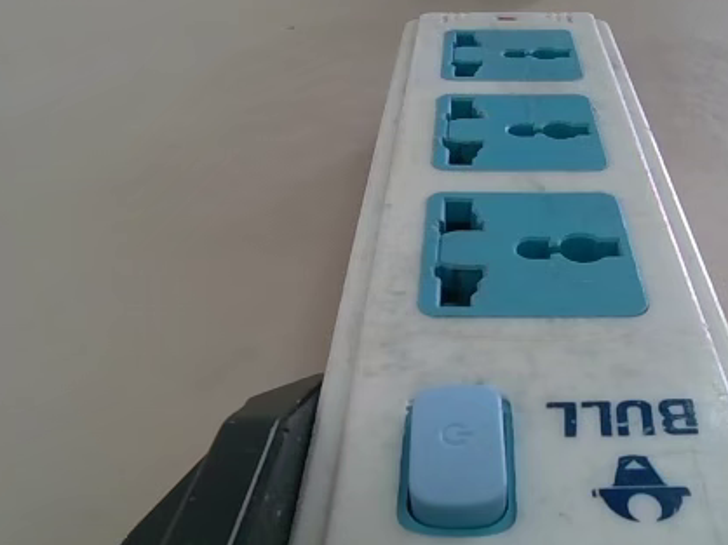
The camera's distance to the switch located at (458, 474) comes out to 7.4 cm.
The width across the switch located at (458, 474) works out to 1.1 cm.
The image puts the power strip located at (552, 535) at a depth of 7.2 cm.
